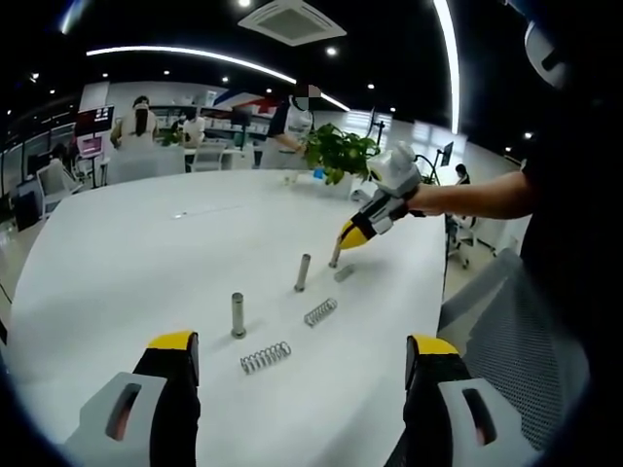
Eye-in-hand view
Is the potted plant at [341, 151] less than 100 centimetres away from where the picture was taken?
Yes
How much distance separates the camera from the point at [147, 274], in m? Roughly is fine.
Approximately 0.24 metres.
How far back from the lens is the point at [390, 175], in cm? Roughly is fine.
Maybe 28 centimetres.
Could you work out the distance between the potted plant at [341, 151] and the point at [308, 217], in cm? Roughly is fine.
Around 40 centimetres.
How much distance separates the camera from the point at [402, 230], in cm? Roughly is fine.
It's about 66 centimetres away.
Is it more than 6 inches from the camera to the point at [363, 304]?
Yes
